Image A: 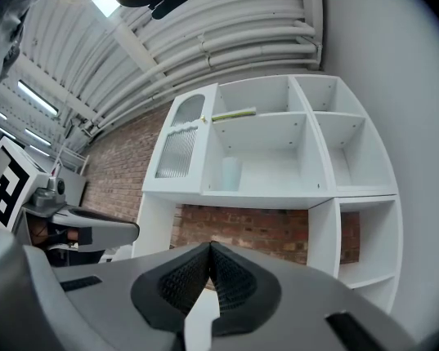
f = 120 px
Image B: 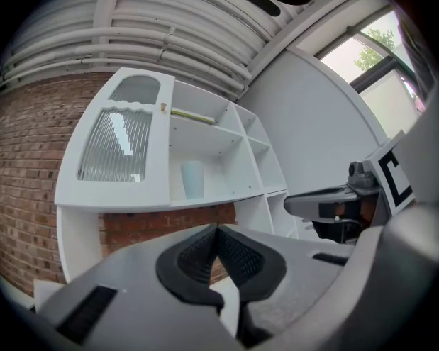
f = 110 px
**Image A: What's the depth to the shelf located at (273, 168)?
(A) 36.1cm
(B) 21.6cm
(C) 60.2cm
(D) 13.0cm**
(C) 60.2cm

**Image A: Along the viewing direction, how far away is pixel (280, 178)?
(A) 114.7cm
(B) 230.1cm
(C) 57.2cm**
(C) 57.2cm

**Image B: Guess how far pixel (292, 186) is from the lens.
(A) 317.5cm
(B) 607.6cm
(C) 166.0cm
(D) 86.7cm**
(D) 86.7cm

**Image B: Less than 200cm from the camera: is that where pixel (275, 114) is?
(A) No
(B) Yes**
(B) Yes

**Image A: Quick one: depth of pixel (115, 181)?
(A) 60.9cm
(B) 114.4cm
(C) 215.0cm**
(B) 114.4cm

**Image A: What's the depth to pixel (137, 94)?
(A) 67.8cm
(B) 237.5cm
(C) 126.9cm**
(C) 126.9cm

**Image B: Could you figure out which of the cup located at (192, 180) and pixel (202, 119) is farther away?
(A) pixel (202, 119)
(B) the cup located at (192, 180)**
(A) pixel (202, 119)

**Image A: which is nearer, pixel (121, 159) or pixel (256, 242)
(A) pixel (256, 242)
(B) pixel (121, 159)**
(A) pixel (256, 242)

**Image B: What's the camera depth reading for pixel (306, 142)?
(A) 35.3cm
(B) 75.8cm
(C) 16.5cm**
(B) 75.8cm

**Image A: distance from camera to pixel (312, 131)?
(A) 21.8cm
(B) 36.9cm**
(B) 36.9cm

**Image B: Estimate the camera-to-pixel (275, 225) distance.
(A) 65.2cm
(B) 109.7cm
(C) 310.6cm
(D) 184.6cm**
(A) 65.2cm

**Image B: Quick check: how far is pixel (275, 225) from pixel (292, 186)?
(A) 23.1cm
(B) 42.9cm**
(B) 42.9cm

